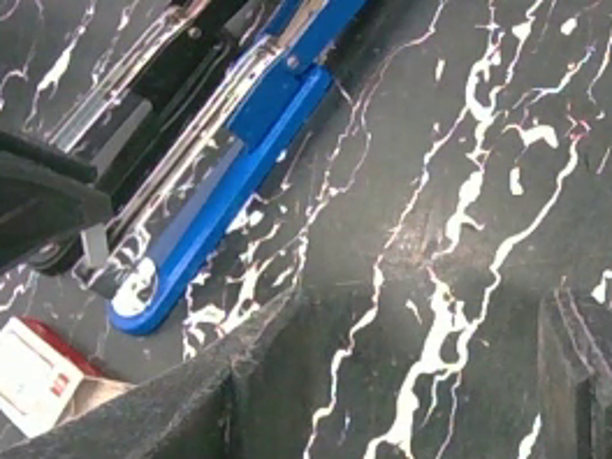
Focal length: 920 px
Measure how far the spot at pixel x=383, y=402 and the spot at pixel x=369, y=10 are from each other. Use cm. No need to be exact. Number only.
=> 18
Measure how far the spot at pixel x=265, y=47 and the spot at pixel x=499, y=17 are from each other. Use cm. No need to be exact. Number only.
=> 11
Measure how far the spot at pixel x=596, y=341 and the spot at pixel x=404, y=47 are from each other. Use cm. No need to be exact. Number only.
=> 31
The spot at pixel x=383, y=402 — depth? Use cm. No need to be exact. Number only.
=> 35
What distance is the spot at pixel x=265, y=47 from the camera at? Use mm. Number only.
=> 415
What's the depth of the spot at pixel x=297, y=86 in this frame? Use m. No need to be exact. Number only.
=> 0.42
